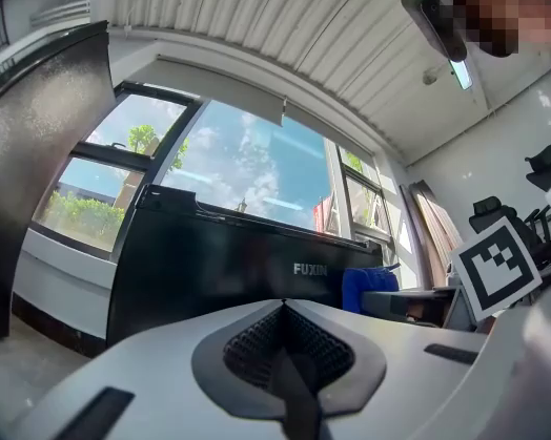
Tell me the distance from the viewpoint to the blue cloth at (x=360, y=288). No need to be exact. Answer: Around 18 cm
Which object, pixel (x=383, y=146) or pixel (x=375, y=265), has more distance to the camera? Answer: Pixel (x=383, y=146)
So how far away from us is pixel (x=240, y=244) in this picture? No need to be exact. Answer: Around 17 cm
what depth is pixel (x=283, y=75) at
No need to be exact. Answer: Around 161 cm
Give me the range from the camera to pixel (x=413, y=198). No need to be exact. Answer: Around 183 cm
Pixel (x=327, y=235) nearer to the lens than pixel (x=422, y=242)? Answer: Yes
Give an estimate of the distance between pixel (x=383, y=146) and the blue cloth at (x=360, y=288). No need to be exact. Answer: Around 320 cm
